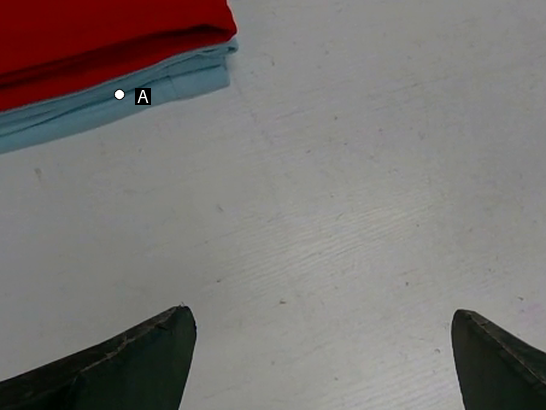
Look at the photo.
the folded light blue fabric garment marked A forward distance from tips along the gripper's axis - 8.5 inches
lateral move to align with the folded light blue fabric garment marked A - Left 6.0 inches
